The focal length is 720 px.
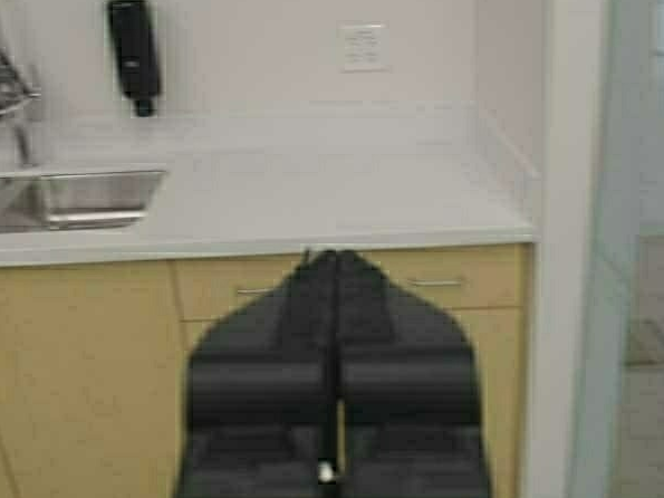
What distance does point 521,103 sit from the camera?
4.222ft

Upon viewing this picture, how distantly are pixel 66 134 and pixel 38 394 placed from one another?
0.649 meters

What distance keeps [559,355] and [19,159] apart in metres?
1.338

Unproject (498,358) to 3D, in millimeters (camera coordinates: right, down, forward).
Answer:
(326, 217, 1404)

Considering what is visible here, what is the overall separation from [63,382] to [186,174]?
1.672 feet

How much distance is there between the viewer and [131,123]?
175.6cm

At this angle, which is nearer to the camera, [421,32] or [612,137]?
[612,137]

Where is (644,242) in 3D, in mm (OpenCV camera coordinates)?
(507, -10, 1142)

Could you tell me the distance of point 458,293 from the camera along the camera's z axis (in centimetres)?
134.4

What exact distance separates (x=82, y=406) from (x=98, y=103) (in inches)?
28.33

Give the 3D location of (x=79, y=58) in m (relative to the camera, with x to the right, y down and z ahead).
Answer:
(-0.590, -0.447, 1.693)

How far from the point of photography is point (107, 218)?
173.1 centimetres

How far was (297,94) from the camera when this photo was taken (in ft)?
5.664

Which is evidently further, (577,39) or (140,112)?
(140,112)

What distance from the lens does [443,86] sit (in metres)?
1.715

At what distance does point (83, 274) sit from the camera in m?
1.340

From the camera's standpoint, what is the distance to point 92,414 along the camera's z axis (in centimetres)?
148.3

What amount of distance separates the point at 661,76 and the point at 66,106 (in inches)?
52.30

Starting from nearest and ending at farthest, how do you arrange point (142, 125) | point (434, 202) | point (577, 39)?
point (577, 39)
point (434, 202)
point (142, 125)

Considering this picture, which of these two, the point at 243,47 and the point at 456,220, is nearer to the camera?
the point at 456,220

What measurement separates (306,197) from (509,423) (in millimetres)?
624

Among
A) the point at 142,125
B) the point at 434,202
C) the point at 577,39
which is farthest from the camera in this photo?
the point at 142,125

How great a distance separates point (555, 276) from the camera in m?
1.269
